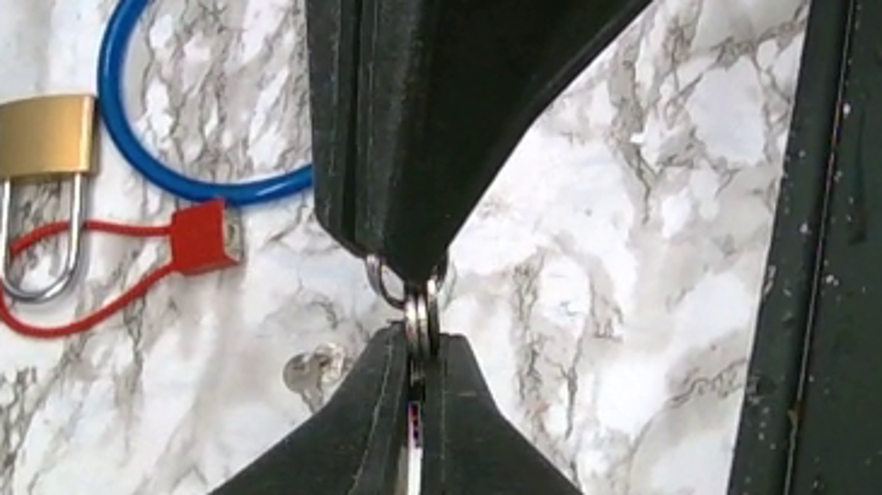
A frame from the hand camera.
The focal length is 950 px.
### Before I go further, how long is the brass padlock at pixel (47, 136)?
Around 11.1 centimetres, longest side.

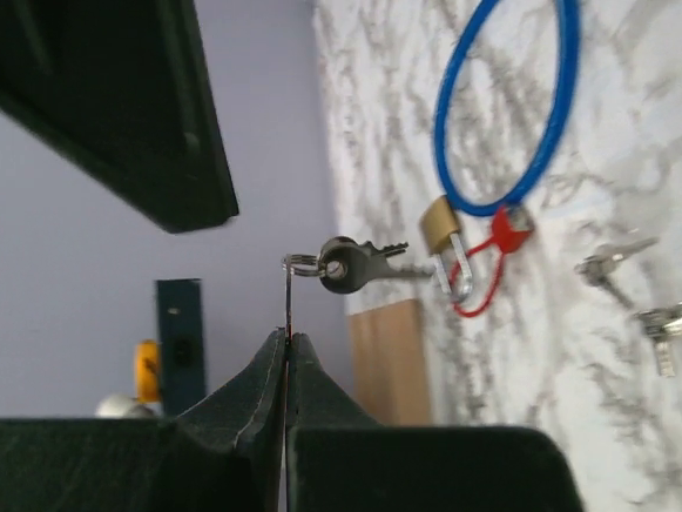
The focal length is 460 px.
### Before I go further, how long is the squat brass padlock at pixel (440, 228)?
Around 11.0 centimetres, longest side.

